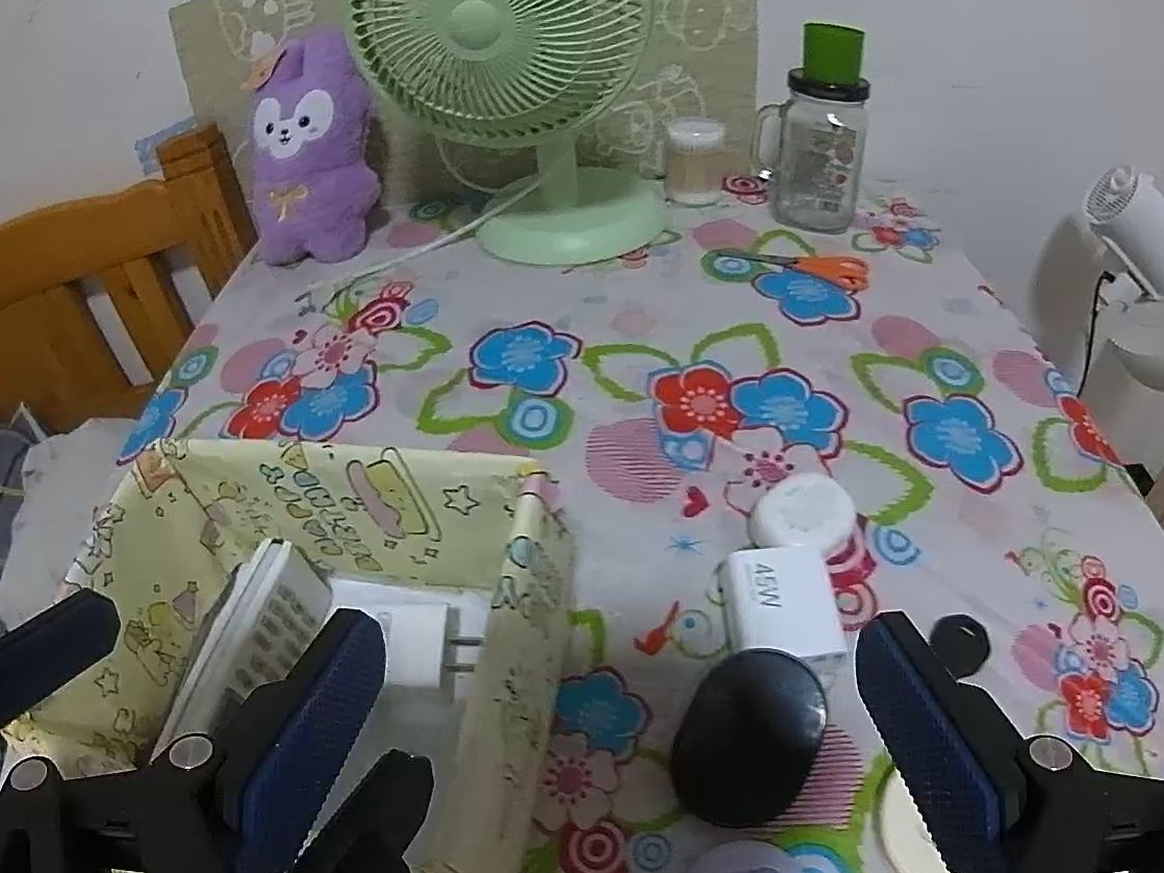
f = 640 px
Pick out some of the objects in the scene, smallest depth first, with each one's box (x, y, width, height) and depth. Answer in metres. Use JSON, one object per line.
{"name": "black oval object", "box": [669, 648, 159, 180], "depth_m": 0.219}
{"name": "white power adapter", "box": [365, 603, 117, 94], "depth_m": 0.244}
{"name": "black round cap", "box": [928, 614, 63, 66], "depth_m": 0.264}
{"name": "white power adapter", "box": [720, 546, 127, 142], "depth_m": 0.265}
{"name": "white round container", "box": [749, 473, 109, 85], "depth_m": 0.304}
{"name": "black round cap", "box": [788, 69, 82, 34], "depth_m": 0.449}
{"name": "glass mason jar", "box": [752, 70, 118, 163], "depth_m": 0.491}
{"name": "orange scissors", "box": [719, 250, 151, 43], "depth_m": 0.493}
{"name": "purple plush toy", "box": [249, 29, 131, 236], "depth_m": 0.505}

